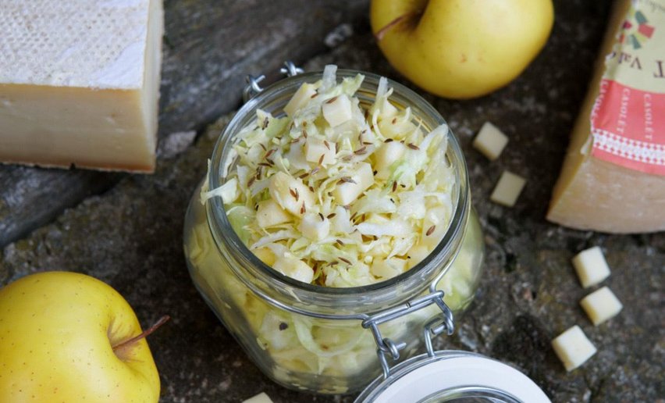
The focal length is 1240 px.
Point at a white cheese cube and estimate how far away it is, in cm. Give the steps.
Location: (573, 347)
Edges: (567, 330), (579, 365)
Apparent size = √((579 - 567)² + (365 - 330)²) = 37 px
Physical size ≈ 1.6 cm
Depth = focal length · physical size / apparent size = 1240 · 1.6 / 37 = 53.6 cm
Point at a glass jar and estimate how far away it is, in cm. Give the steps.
Location: (329, 314)
Edges: (189, 267), (477, 283)
Apparent size = √((477 - 189)² + (283 - 267)²) = 288 px
Physical size ≈ 11.0 cm
Depth = focal length · physical size / apparent size = 1240 · 11.0 / 288 = 47.4 cm
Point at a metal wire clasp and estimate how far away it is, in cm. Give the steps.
Location: (403, 311)
Edges: (376, 344), (449, 308)
Apparent size = √((449 - 376)² + (344 - 308)²) = 81 px
Physical size ≈ 3.0 cm
Depth = focal length · physical size / apparent size = 1240 · 3.0 / 81 = 45.9 cm
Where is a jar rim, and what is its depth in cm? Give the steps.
Location: (312, 289)
Edges: (209, 200), (469, 193)
Apparent size = √((469 - 209)² + (200 - 193)²) = 260 px
Physical size ≈ 9.6 cm
Depth = focal length · physical size / apparent size = 1240 · 9.6 / 260 = 45.8 cm
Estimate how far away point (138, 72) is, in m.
0.505
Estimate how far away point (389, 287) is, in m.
0.438
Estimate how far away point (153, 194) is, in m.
0.563
